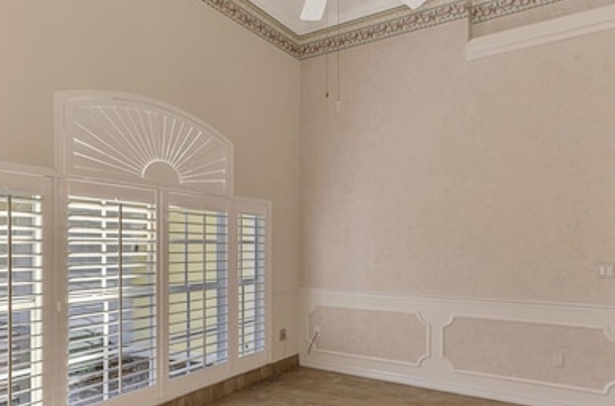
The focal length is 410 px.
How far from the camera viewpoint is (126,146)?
3.26 m

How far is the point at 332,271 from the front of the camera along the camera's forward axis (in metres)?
4.60

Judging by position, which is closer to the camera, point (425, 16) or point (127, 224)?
point (127, 224)

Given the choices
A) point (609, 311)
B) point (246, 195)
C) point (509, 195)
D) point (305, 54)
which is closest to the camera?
point (609, 311)

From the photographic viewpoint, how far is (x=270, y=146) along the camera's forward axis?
4529 millimetres

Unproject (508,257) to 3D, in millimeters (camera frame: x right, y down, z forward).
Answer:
(1803, 491, 3455)

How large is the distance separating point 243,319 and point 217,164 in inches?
58.5

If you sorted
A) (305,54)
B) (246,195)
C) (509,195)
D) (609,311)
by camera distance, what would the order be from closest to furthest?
(609,311) < (509,195) < (246,195) < (305,54)

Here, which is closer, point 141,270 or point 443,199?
point 141,270

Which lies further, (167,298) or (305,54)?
(305,54)

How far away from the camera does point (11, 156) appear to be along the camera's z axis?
272 centimetres

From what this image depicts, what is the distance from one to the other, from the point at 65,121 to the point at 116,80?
1.63 feet

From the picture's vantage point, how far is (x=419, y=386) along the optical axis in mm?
3835

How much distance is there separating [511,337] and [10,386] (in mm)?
3584

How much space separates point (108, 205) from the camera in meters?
3.11

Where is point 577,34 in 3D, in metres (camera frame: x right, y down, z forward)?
(2.25, -1.39, 3.27)

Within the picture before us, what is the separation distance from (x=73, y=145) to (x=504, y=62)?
3.44m

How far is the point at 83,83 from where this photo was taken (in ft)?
10.1

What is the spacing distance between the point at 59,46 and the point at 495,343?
398cm

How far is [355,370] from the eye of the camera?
14.1ft

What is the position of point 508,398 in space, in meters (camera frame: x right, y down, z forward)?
(1.79, 1.74, 3.34)

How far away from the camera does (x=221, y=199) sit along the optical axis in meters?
3.89

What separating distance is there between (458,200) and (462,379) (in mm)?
1690
